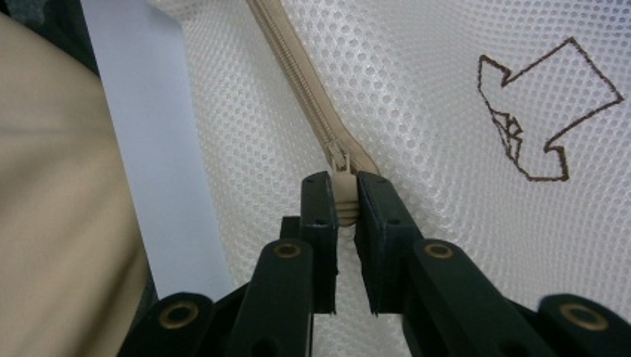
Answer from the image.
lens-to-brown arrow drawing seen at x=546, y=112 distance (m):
0.14
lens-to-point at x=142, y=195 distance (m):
0.17
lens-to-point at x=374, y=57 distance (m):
0.11
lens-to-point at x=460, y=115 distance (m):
0.12
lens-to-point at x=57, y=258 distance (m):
0.18
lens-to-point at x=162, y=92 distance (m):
0.18
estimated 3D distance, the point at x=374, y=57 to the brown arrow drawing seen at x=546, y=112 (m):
0.09
